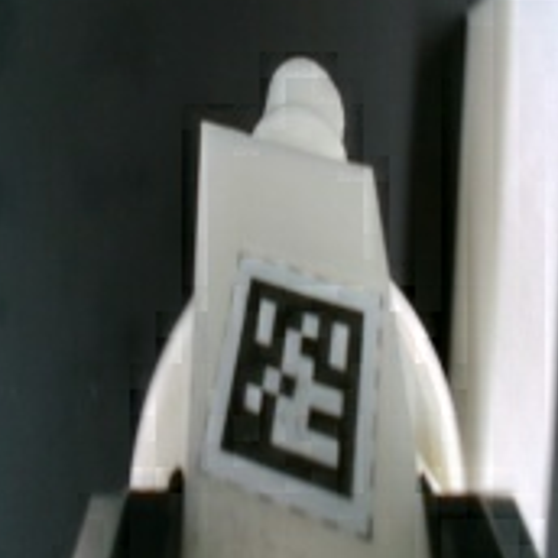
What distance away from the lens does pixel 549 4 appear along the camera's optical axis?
0.504 feet

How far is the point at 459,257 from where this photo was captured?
0.18 metres

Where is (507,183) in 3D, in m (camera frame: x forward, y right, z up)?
(0.156, 0.069, 0.016)

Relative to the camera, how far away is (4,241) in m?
0.18

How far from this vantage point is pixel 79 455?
182 mm

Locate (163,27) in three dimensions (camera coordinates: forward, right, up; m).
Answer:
(0.176, -0.040, 0.049)

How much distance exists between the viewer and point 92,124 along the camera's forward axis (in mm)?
176

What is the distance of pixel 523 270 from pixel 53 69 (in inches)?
6.20

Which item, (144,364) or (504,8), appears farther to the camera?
(144,364)

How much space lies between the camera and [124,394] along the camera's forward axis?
18.2cm

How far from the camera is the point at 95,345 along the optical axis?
0.18 m

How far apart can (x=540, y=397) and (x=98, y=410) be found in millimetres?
145

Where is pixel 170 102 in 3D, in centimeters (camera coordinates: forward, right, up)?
(17.7, -3.8, 3.5)

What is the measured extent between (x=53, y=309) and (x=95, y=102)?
4.4 centimetres

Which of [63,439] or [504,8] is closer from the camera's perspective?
[504,8]

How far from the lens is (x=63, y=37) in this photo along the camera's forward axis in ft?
0.57

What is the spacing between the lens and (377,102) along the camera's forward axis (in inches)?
7.18

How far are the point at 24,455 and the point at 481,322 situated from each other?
15.8 centimetres

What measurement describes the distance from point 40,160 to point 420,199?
134 millimetres

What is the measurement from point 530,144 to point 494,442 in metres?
0.05
